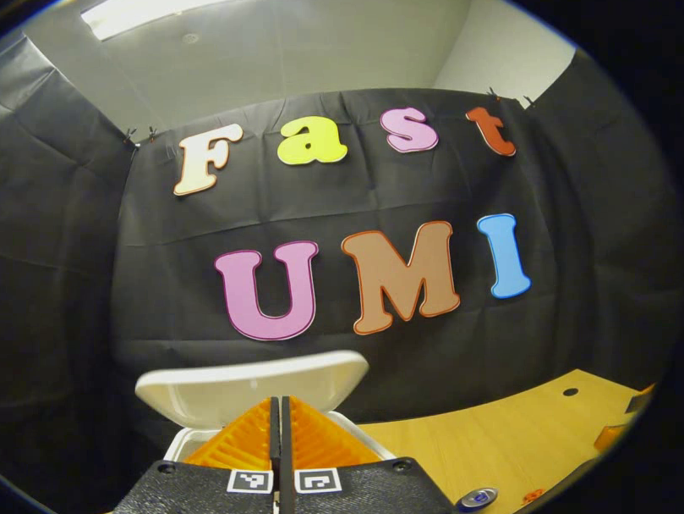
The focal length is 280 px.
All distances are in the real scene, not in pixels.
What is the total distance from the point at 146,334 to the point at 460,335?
937 mm

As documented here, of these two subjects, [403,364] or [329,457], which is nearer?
[329,457]

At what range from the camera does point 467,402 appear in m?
0.654

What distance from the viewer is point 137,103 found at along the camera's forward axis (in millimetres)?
1383

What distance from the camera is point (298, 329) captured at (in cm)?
67.5

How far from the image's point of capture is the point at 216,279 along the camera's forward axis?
2.275ft

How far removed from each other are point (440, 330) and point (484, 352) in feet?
0.576

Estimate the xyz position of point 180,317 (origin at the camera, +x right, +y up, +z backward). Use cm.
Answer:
(-46.9, -20.6, -66.4)

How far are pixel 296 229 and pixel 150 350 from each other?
0.626 m

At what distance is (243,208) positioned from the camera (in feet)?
2.427

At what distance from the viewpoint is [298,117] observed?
0.840 meters

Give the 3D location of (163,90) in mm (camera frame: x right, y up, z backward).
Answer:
(-1283, 1558, -1364)

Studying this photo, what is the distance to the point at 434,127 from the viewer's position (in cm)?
79.3

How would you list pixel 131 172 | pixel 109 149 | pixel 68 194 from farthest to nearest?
pixel 131 172
pixel 109 149
pixel 68 194

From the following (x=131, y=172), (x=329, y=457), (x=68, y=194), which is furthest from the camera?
(x=131, y=172)

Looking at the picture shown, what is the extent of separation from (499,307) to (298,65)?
2061mm

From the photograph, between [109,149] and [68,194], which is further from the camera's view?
[109,149]

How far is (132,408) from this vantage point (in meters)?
0.536

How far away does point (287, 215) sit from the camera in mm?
733

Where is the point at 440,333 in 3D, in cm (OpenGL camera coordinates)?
(28.2, -22.9, -67.9)

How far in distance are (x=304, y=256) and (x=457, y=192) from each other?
502 millimetres

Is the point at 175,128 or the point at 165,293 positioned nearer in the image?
the point at 165,293

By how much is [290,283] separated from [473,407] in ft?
2.260
